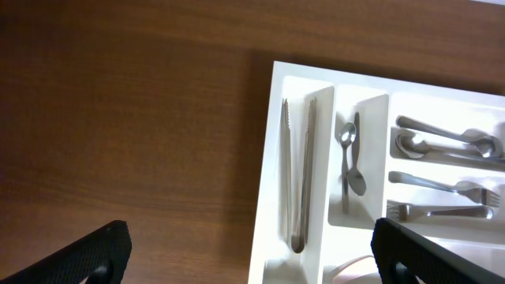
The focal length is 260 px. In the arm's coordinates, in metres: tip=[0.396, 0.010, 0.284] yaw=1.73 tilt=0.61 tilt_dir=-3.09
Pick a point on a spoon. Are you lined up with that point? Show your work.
Spoon: at (348, 132)
Spot straight below the gripper: (238, 193)
Error right in the image ≈ 0.172 m
Error up in the image ≈ 0.096 m
Image right, in the arm's axes = (cos(yaw), sin(yaw)) = (cos(1.73), sin(1.73)) = (-0.159, 0.987)
Image up, in the arm's axes = (-sin(yaw), cos(yaw)) = (-0.987, -0.159)
Move = error right · image right + error up · image up = 0.172 · (-0.159, 0.987) + 0.096 · (-0.987, -0.159) = (-0.122, 0.154) m
Target = tip + move = (0.396, 0.010) + (-0.122, 0.154) = (0.274, 0.164) m
Length of the move = √((-0.122)² + 0.154²) = 0.196 m
Lined up (within 0.02 m)? 0.196 ≥ 0.02, so no
